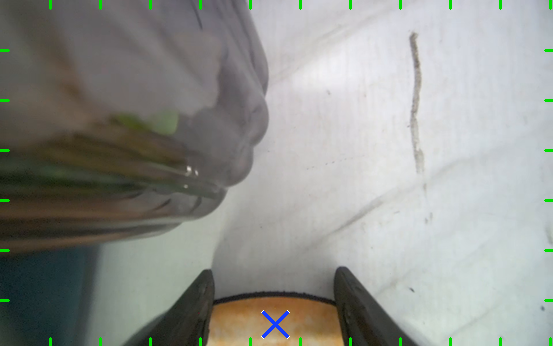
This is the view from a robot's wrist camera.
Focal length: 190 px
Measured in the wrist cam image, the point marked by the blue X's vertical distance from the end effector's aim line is 1.7 centimeters down.
